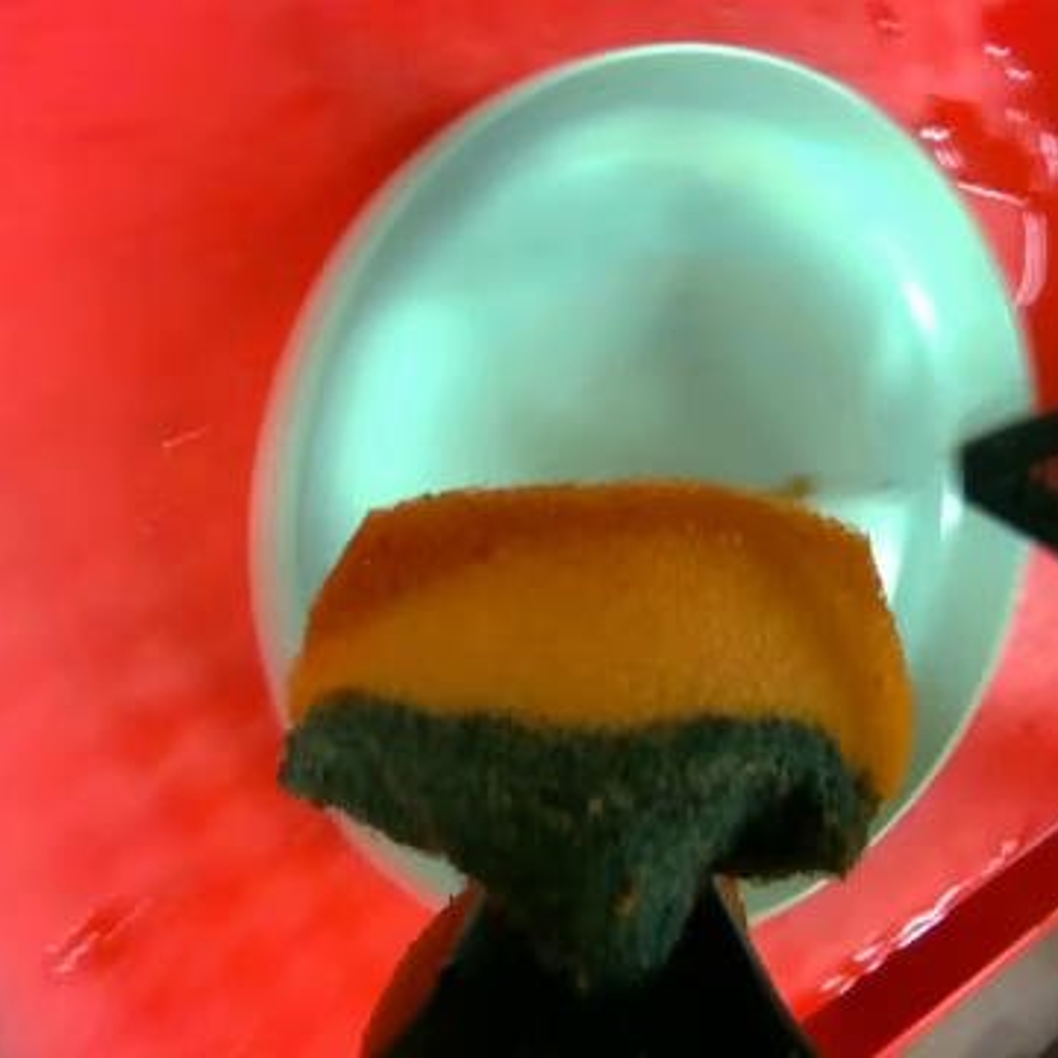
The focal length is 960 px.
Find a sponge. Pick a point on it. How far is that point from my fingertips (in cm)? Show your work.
Where the fingertips would meet: pixel (596, 868), depth ≈ 9.5 cm
Sponge: pixel (601, 692), depth ≈ 6.8 cm
Ahead = object depth − fingertip depth = 6.8 − 9.5 = -2.7 cm
Right of the fingertips ≈ 0.1 cm
Down from the fingertips ≈ -2.2 cm
Straight-line distance = √(ahead² + right² + down²) = √((-2.7)² + 0.1² + (-2.2)²) = 3.5 cm
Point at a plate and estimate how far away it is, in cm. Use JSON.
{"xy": [659, 283], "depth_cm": 20.1}
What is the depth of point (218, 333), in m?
0.16
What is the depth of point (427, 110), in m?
0.17
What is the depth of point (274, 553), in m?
0.17
